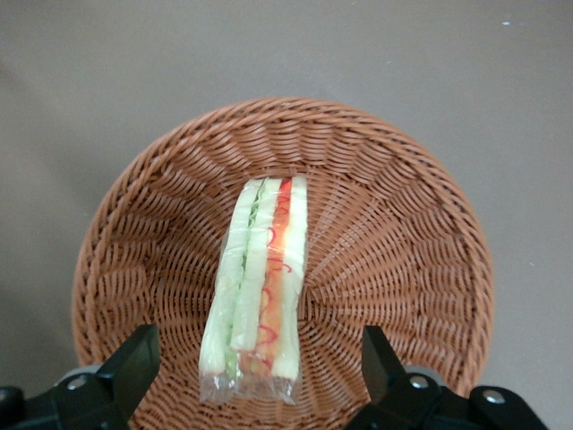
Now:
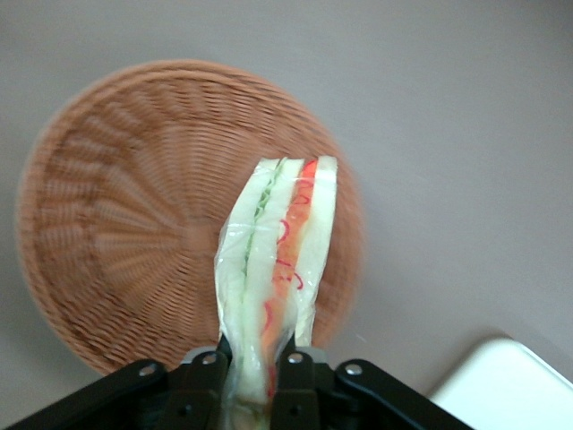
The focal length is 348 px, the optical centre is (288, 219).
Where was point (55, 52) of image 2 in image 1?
[151, 61]
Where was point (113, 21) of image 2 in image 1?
[226, 39]
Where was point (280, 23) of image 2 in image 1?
[414, 77]
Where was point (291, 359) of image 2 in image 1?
on the gripper
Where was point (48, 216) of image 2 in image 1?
[115, 256]
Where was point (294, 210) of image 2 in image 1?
moved
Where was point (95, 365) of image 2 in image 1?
out of view
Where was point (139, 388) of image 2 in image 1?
on the gripper
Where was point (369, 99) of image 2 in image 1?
[494, 174]
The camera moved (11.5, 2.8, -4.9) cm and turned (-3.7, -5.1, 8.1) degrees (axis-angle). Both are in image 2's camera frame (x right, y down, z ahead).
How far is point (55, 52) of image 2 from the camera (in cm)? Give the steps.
In image 1: (151, 61)
Lens distortion: small
Without the rotation = (151, 61) rotated by (3.7, 5.1, -8.1) degrees = (160, 58)
Disparity in x = 160 − 55 = 105 px
Pixels from centre = 160 − 288 = -128 px
Depth = (focal length × move right − pixels from centre × move ahead) ÷ disparity = (348 × 11.5 − (-128) × (-4.9)) ÷ 105 = (4002 − 627.2) ÷ 105 = 3374.8 ÷ 105 = 32.1 cm
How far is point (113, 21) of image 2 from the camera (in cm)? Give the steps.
In image 1: (226, 39)
Lens distortion: small
Without the rotation = (226, 39) rotated by (3.7, 5.1, -8.1) degrees = (229, 21)
Disparity in x = 229 − 113 = 116 px
Pixels from centre = 229 − 288 = -59 px
Depth = (focal length × move right − pixels from centre × move ahead) ÷ disparity = (348 × 11.5 − (-59) × (-4.9)) ÷ 116 = (4002 − 289.1) ÷ 116 = 3712.9 ÷ 116 = 32.0 cm
